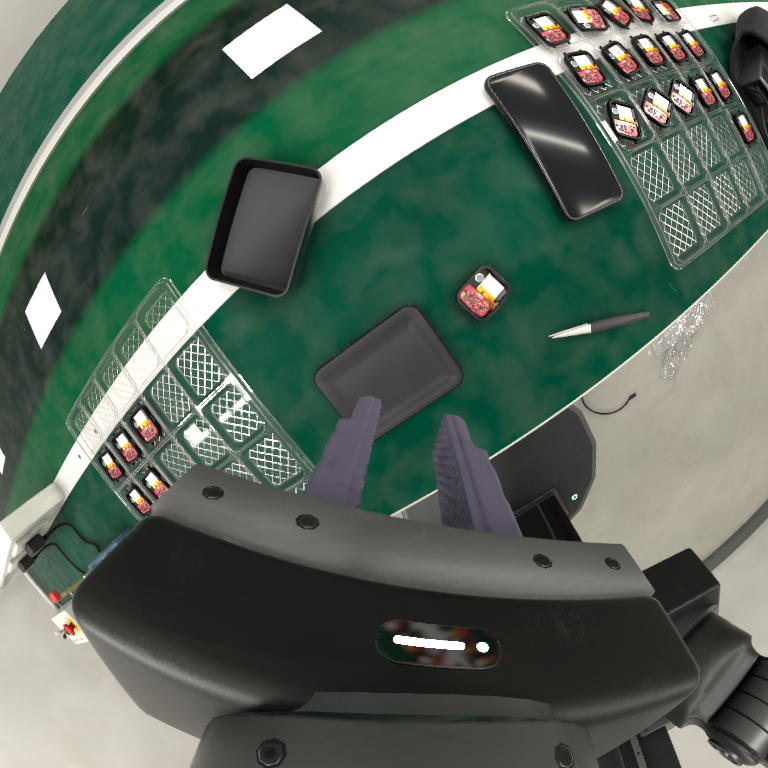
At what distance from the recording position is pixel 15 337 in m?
0.345

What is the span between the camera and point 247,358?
0.328m

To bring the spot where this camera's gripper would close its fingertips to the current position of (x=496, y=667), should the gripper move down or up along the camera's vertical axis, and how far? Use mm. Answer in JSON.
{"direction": "down", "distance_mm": 19}

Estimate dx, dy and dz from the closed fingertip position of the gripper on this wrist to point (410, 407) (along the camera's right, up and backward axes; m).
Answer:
(0.012, 0.001, -0.139)

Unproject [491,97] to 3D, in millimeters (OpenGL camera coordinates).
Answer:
(97, 259, -236)

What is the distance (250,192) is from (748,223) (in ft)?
1.899

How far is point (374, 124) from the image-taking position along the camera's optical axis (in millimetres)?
259

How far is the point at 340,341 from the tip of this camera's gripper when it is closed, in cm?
15.6

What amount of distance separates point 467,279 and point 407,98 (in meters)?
0.182

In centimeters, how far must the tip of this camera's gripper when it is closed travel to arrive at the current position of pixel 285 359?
18.3

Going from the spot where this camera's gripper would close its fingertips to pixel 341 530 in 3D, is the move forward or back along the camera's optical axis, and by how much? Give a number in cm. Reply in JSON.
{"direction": "back", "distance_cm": 11.9}

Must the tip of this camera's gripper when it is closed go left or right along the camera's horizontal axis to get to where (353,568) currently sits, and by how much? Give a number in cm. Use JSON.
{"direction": "left", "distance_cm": 1.8}

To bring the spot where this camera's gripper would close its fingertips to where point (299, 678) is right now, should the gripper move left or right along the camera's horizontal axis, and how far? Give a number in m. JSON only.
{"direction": "left", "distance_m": 0.023}

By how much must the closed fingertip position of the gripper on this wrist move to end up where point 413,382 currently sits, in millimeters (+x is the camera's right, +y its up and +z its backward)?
(14, 24, -133)

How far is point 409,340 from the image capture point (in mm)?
307

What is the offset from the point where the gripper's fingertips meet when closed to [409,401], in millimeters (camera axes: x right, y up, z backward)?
(11, 7, -139)

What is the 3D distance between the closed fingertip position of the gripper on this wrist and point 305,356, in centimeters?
17.1

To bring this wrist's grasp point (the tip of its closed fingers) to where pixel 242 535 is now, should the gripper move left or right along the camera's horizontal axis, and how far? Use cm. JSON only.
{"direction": "left", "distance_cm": 3.8}

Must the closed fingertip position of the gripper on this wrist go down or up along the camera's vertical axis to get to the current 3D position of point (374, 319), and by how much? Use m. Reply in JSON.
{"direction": "up", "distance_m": 0.080}

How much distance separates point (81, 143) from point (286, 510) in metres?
0.540
